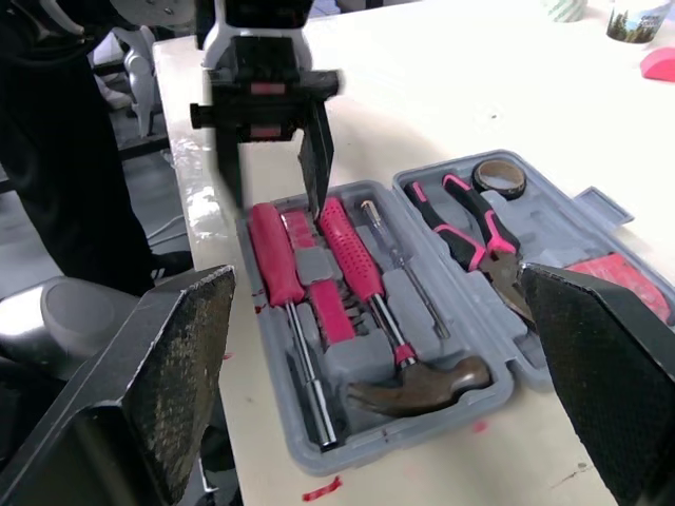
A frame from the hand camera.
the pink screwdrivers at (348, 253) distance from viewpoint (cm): 28.1
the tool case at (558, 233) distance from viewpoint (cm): 29.8
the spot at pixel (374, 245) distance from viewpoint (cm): 29.8
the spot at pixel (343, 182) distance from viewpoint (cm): 36.4
